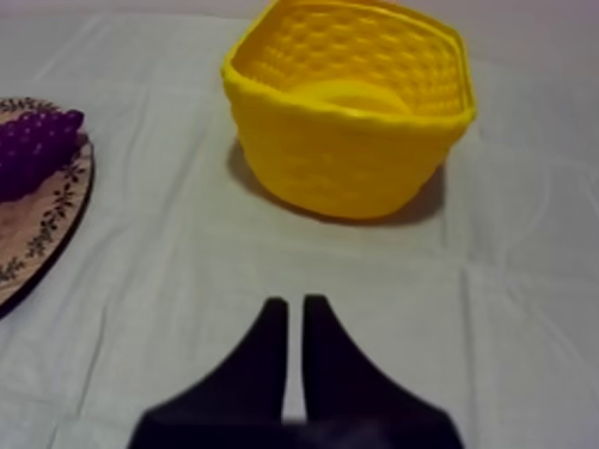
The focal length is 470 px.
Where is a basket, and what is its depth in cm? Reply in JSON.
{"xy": [341, 167], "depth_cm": 31.0}
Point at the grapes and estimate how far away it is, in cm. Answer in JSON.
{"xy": [17, 153], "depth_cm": 31.8}
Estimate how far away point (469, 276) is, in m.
0.34
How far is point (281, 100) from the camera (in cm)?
27.7
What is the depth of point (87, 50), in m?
0.51
